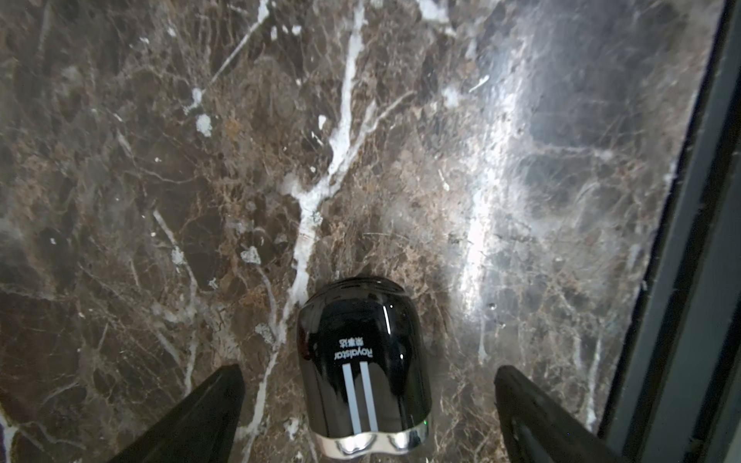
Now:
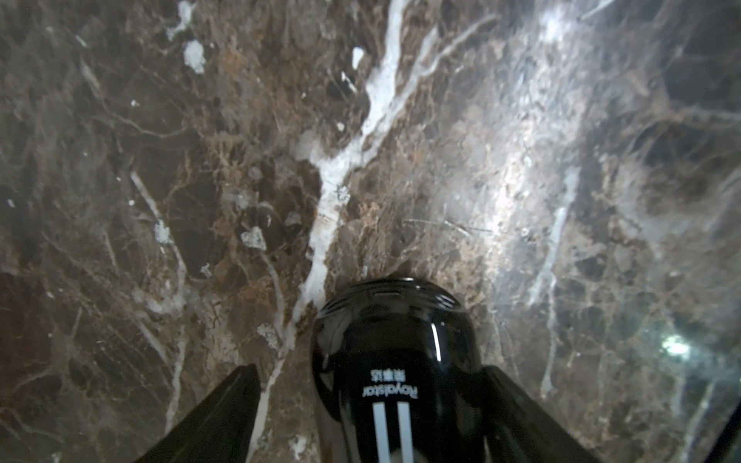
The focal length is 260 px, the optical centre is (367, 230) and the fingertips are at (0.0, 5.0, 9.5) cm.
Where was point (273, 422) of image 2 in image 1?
[270, 408]
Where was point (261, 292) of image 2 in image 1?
[258, 298]
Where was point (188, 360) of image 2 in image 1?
[198, 361]
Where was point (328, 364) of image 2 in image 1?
[309, 339]
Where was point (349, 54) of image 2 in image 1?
[316, 120]
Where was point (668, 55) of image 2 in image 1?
[528, 112]
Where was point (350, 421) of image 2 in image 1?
[327, 380]
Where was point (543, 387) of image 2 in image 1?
[480, 355]
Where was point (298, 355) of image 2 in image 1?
[289, 347]
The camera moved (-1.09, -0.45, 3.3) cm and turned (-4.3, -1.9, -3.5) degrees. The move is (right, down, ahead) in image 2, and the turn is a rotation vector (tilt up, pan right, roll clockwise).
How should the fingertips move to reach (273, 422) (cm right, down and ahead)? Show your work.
Same point in image 1: (270, 408)
Lens distortion: small
Corrected for the turn = (270, 408) rotated by (4.3, 1.9, 3.5) degrees = (274, 373)
Parallax in y = 373 - 422 = -49 px
Pixels from centre = 373 - 230 = 143 px
Depth = (focal length * move down - pixels from centre * move ahead) / parallax = (260 * (-0.45) - 143 * 3.3) / (-49) = (-117 - 471.9) / (-49) = -588.9 / (-49) = 12.0 cm
Right of the camera ≈ -4.4 cm
Down from the camera ≈ 8.3 cm
From the fingertips = (right, down, depth) - fingertips = (-4.4, 8.3, 12.0) - (0.0, 5.0, 9.5) = (-4.4, 3.3, 2.5) cm
Between the fingers? no
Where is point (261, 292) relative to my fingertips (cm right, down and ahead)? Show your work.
Same point in image 1: (258, 298)
Lens distortion: small
Corrected for the turn = (258, 298) rotated by (4.3, 1.9, 3.5) degrees = (266, 270)
Parallax in y = 270 - 292 = -22 px
Pixels from centre = 270 - 230 = 40 px
Depth = (focal length * move down - pixels from centre * move ahead) / parallax = (260 * (-0.45) - 40 * 3.3) / (-22) = (-117 - 132) / (-22) = -249 / (-22) = 11.3 cm
Right of the camera ≈ -4.6 cm
Down from the camera ≈ 2.5 cm
From the fingertips = (right, down, depth) - fingertips = (-4.6, 2.5, 11.3) - (0.0, 5.0, 9.5) = (-4.6, -2.5, 1.8) cm
Between the fingers? no
